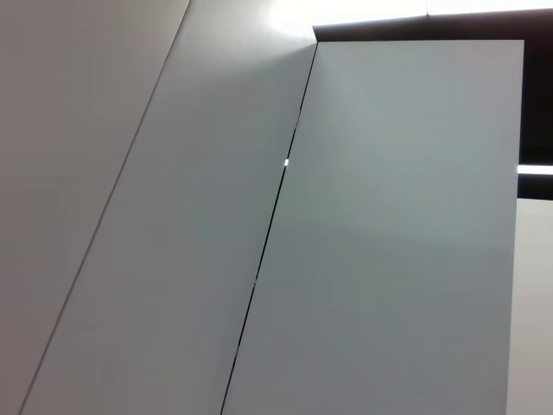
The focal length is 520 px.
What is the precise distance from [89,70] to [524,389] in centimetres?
213.2

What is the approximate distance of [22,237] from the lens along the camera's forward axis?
447mm

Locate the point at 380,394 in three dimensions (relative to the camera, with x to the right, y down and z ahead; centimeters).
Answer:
(16.0, 26.9, 77.2)

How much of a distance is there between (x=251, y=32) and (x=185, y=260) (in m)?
0.392

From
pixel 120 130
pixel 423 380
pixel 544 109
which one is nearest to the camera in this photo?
pixel 120 130

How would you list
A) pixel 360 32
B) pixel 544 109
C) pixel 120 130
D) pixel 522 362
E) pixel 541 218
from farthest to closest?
pixel 544 109 > pixel 360 32 > pixel 541 218 > pixel 522 362 > pixel 120 130

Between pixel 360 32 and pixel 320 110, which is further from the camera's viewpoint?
pixel 360 32

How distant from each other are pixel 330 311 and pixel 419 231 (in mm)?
206

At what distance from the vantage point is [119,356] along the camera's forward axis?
57.6cm

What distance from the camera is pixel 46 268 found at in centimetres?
47.2

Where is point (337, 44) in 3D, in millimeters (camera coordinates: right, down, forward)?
(149, -370, 1183)

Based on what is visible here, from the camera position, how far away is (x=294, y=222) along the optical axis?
96.9cm

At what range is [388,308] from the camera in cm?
84.1

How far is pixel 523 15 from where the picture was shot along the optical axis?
2.501 metres

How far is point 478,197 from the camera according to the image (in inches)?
35.63

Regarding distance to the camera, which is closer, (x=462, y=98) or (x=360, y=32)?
(x=462, y=98)

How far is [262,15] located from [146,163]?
0.408 metres

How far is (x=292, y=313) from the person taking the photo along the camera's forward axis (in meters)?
0.875

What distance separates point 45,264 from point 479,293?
0.633m

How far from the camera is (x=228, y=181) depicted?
0.798m

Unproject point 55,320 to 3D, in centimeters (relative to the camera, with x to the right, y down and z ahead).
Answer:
(-19.7, 10.1, 48.7)

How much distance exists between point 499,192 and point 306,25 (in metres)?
0.513

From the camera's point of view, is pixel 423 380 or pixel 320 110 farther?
pixel 320 110
